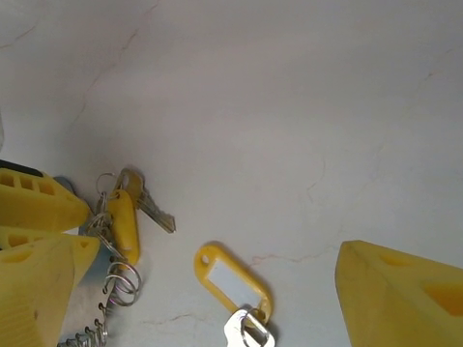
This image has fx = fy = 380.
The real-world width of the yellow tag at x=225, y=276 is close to 0.02 m.
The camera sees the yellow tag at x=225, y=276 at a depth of 0.20 m.
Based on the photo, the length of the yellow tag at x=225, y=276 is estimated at 0.05 m.
